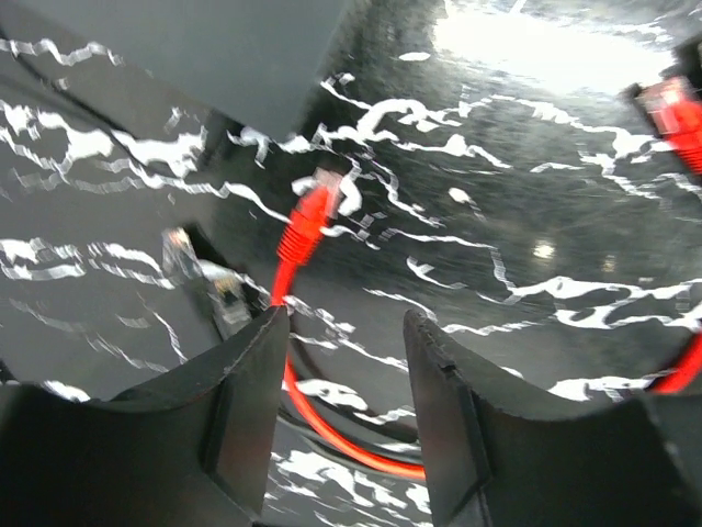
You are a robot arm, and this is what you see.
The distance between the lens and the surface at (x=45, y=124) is 18.9 centimetres.
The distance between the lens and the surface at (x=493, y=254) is 19.6 centimetres.
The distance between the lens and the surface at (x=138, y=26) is 14.9 centimetres.
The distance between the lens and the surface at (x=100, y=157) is 19.3 centimetres.
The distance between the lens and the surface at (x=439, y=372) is 9.3 centimetres.
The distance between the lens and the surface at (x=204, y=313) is 21.9 centimetres.
